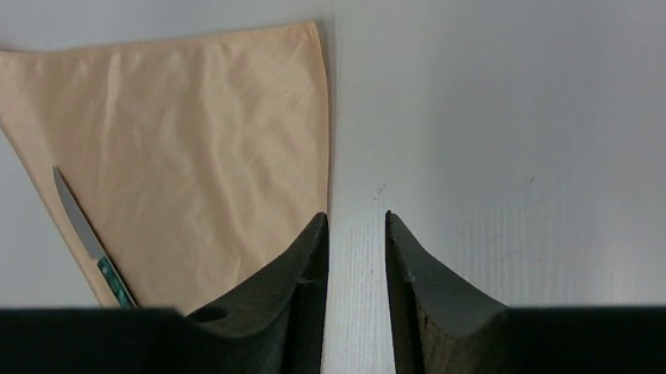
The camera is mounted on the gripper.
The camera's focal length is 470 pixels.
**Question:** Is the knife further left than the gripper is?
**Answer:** Yes.

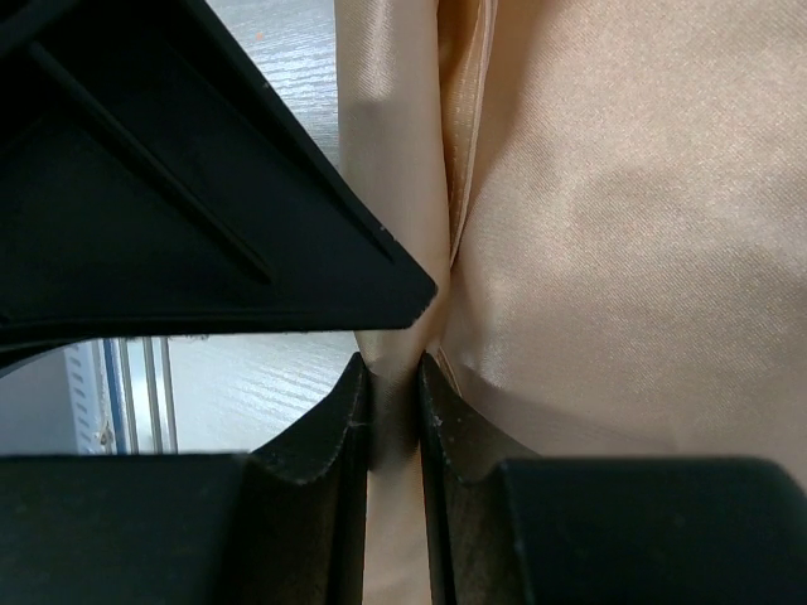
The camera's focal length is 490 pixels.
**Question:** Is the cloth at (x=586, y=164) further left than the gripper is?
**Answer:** No.

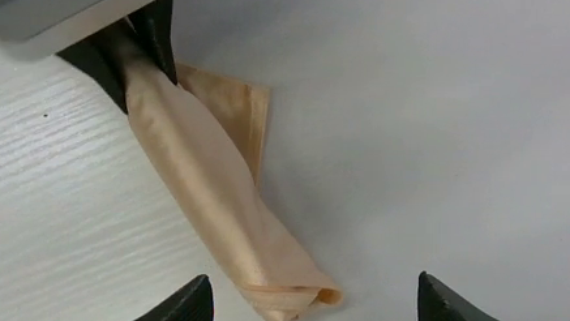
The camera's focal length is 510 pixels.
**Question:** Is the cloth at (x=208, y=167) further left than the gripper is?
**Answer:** Yes.

